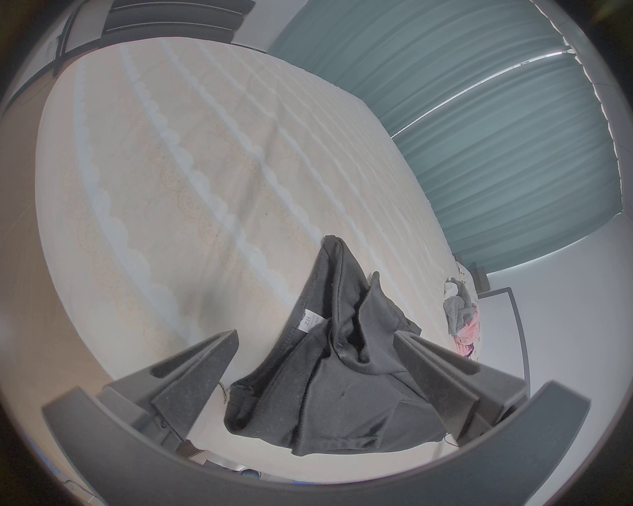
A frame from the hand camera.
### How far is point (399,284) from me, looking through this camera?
31 cm, roughly.

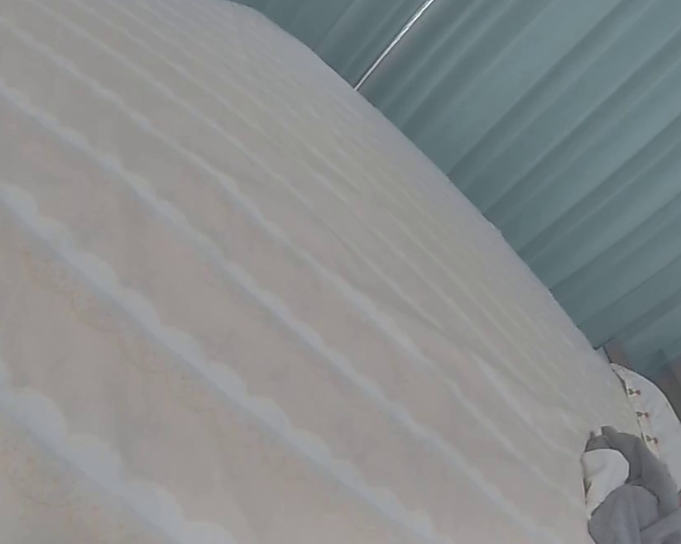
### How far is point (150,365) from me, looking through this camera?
18 cm, roughly.

